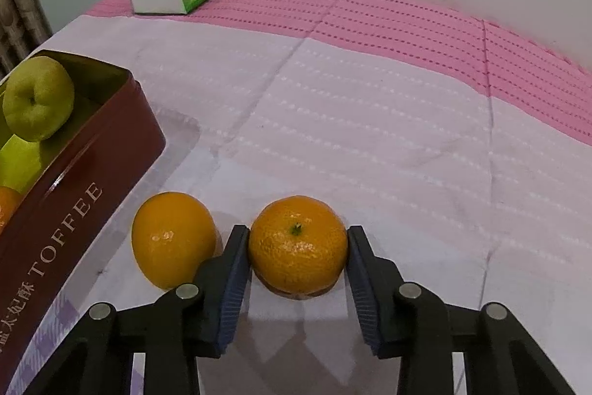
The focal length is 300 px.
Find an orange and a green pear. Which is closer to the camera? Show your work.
Orange: pixel (297, 247), depth ≈ 9.8 cm
Green pear: pixel (50, 107), depth ≈ 15.7 cm
Compare the depths: 9.8 < 15.7
Closer to the camera: orange
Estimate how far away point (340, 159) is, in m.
0.157
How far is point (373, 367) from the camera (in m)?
0.093
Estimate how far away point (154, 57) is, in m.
0.235
